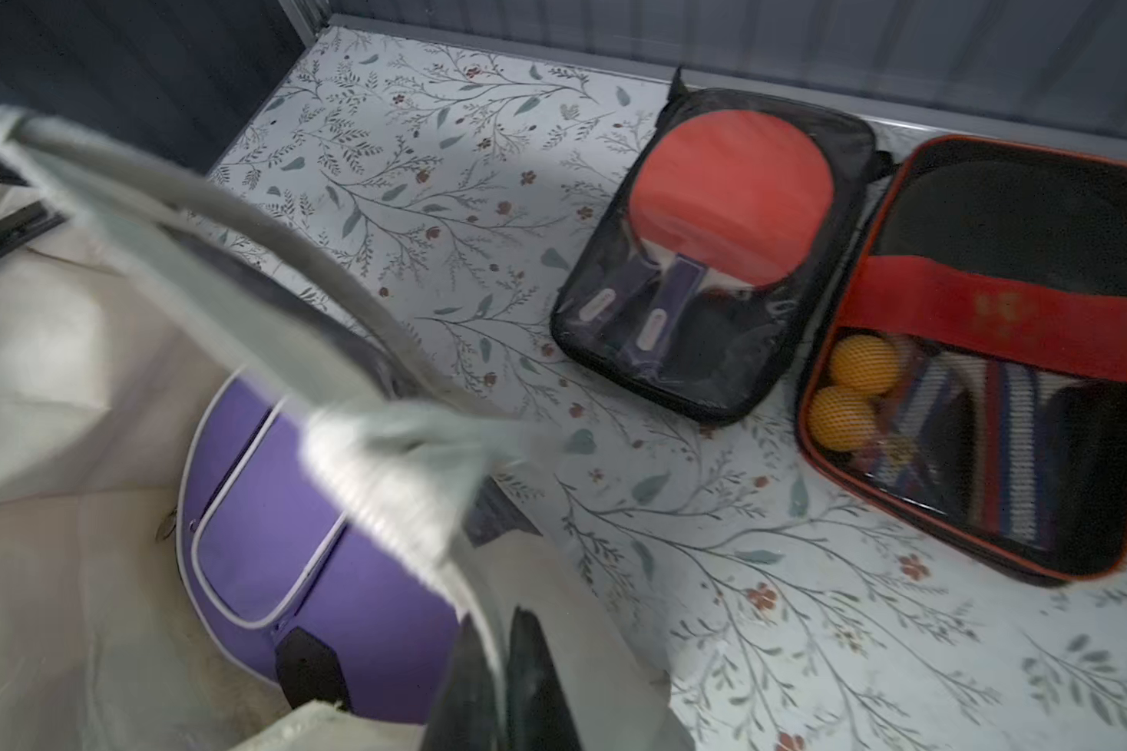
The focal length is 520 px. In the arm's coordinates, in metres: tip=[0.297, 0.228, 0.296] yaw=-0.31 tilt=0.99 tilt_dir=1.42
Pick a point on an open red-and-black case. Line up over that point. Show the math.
Open red-and-black case: at (989, 342)
Going straight down, the gripper lands at: (513, 644)
Error right in the image ≈ 0.252 m
Error up in the image ≈ 0.164 m
Image right, in the arm's axes = (cos(yaw), sin(yaw)) = (cos(-0.31), sin(-0.31)) = (0.952, -0.305)
Image up, in the arm's axes = (-sin(yaw), cos(yaw)) = (0.305, 0.952)
Move = error right * image right + error up * image up = 0.252 * (0.952, -0.305) + 0.164 * (0.305, 0.952) = (0.290, 0.079) m
New position = tip + move = (0.297, 0.228) + (0.290, 0.079) = (0.587, 0.307) m
Distance to move = sqrt(0.290^2 + 0.079^2) = 0.301 m
Lined up to begin with (within 0.02 m)? 0.301 >= 0.02, so no
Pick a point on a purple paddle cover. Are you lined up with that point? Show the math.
Purple paddle cover: at (299, 552)
Going straight down, the gripper lands at: (513, 644)
Error right in the image ≈ -0.136 m
Error up in the image ≈ 0.039 m
Image right, in the arm's axes = (cos(yaw), sin(yaw)) = (cos(-0.31), sin(-0.31)) = (0.952, -0.305)
Image up, in the arm's axes = (-sin(yaw), cos(yaw)) = (0.305, 0.952)
Move = error right * image right + error up * image up = -0.136 * (0.952, -0.305) + 0.039 * (0.305, 0.952) = (-0.118, 0.079) m
New position = tip + move = (0.297, 0.228) + (-0.118, 0.079) = (0.179, 0.307) m
Distance to move = sqrt((-0.118)^2 + 0.079^2) = 0.142 m
Lined up (within 0.02 m)? 0.142 >= 0.02, so no
